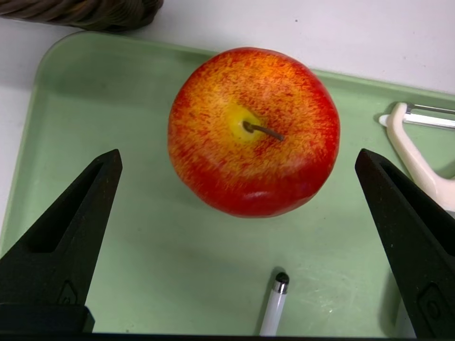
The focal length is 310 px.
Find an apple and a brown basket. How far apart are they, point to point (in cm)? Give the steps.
Apple: pixel (253, 117), depth ~ 13.2 cm
Brown basket: pixel (112, 15), depth ~ 16.2 cm
Gap across the image ~ 9.2 cm
Depth gap = 16.2 - 13.2 = 3.0 cm
Straight-line distance = sqrt(gap across the image**2 + depth gap**2) = sqrt(9.2**2 + 3.0**2) = 9.7 cm
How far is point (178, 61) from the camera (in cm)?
20.8
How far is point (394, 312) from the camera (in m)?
0.19
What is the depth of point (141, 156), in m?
0.21
